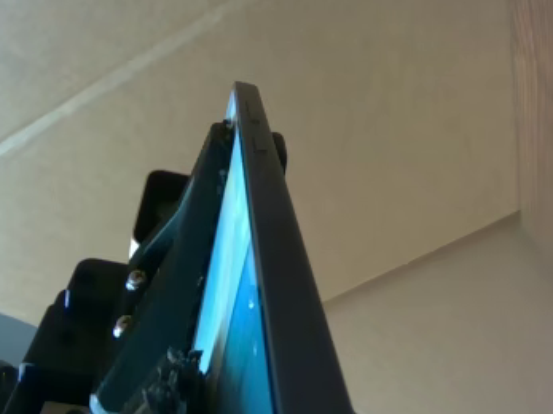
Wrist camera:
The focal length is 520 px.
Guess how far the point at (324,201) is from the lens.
0.709 metres

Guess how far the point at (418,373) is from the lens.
0.947 metres

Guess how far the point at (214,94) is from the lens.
0.500 metres

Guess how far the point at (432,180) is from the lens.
0.762 metres

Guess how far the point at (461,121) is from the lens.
0.674 metres

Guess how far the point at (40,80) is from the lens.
0.422 metres

